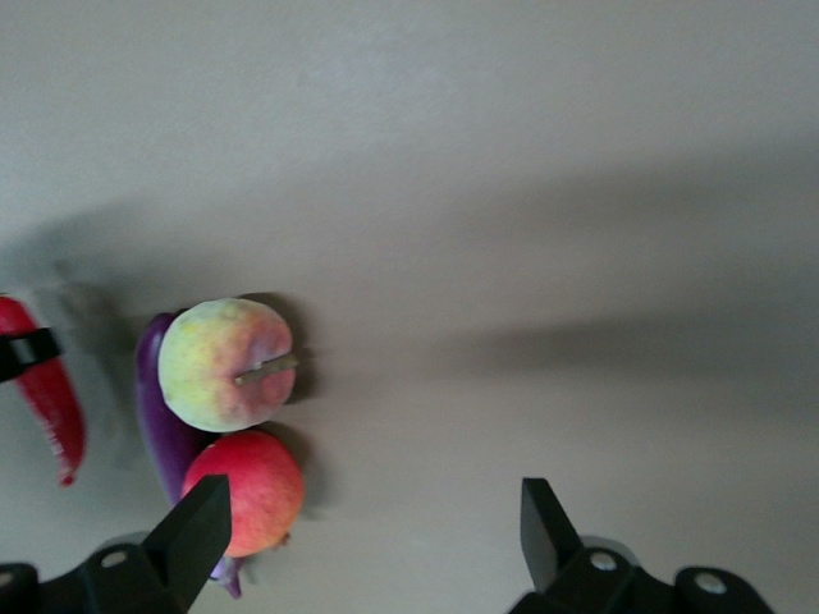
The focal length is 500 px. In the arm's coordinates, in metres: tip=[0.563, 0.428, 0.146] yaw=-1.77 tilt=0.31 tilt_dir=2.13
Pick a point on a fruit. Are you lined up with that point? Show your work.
Fruit: pixel (260, 467)
Spot straight below the gripper: (448, 329)
Gap right in the picture ≈ -0.111 m
Gap up in the picture ≈ -0.084 m
Picture right, in the arm's axes = (cos(yaw), sin(yaw)) = (cos(-1.77), sin(-1.77)) = (-0.198, -0.980)
Picture up, in the arm's axes = (-sin(yaw), cos(yaw)) = (0.980, -0.198)
Move = gap right * picture right + gap up * picture up = -0.111 * (-0.198, -0.980) + (-0.084) * (0.980, -0.198) = (-0.060, 0.125) m
Goal = tip + move = (0.563, 0.428) + (-0.060, 0.125) = (0.503, 0.553) m
Distance to move = sqrt((-0.060)^2 + 0.125^2) = 0.139 m
Lined up (within 0.02 m)? 0.139 >= 0.02, so no
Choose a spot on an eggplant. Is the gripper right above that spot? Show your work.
Eggplant: pixel (174, 441)
Spot straight below the gripper: (448, 329)
Gap right in the picture ≈ -0.180 m
Gap up in the picture ≈ -0.082 m
Picture right, in the arm's axes = (cos(yaw), sin(yaw)) = (cos(-1.77), sin(-1.77)) = (-0.198, -0.980)
Picture up, in the arm's axes = (-sin(yaw), cos(yaw)) = (0.980, -0.198)
Move = gap right * picture right + gap up * picture up = -0.180 * (-0.198, -0.980) + (-0.082) * (0.980, -0.198) = (-0.045, 0.193) m
Goal = tip + move = (0.563, 0.428) + (-0.045, 0.193) = (0.518, 0.621) m
Distance to move = sqrt((-0.045)^2 + 0.193^2) = 0.198 m
Lined up (within 0.02 m)? 0.198 >= 0.02, so no
